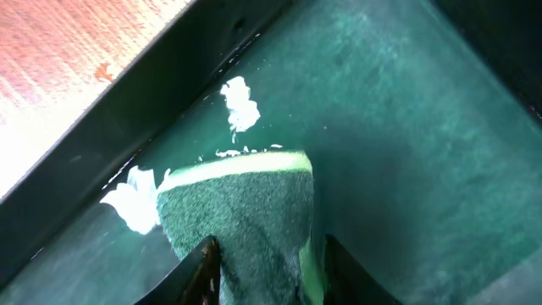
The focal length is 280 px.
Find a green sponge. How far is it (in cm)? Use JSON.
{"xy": [238, 198], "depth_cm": 8.9}
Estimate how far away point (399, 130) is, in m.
0.114
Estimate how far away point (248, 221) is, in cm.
8.9
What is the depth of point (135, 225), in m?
0.123
